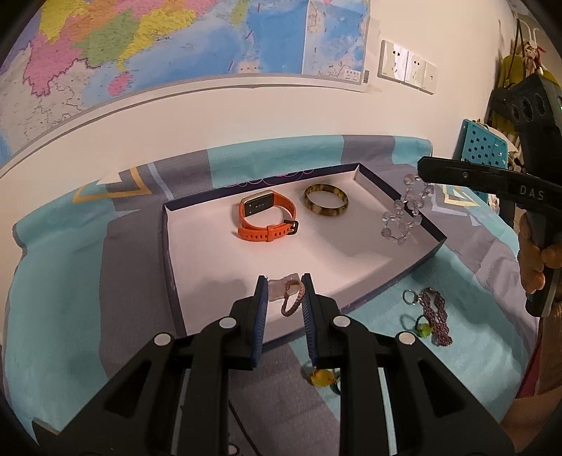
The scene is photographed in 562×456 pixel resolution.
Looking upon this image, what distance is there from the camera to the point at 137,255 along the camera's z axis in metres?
0.201

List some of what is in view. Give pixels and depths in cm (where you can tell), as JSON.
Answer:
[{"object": "purple beaded strap", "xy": [437, 315], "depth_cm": 17.0}, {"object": "orange watch", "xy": [267, 221]}, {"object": "key ring", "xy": [409, 296]}, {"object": "blue perforated basket", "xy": [481, 147]}, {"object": "mottled brown bangle", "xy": [325, 200]}, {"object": "small yellow-green charm", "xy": [320, 378], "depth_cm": 12.9}]

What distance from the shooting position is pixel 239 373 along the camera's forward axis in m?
0.134

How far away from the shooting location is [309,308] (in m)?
0.089

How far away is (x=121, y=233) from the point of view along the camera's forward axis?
0.220 metres

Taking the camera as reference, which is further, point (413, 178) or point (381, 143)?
point (381, 143)

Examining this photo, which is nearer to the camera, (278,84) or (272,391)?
(272,391)

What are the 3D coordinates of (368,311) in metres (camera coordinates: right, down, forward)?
(0.080, 0.079, 0.178)

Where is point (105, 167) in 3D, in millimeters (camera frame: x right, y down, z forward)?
(-269, -90, 237)

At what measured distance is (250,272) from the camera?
0.202 meters

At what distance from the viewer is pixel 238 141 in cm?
32.0

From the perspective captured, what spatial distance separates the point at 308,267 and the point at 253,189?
12.4 cm

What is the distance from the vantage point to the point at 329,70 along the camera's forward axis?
29.6 cm

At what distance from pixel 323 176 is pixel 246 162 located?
12.2cm

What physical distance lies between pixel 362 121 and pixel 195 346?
0.466m

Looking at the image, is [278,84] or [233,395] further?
[278,84]

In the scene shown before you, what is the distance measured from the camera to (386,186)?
290 mm

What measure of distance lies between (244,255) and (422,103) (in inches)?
23.04
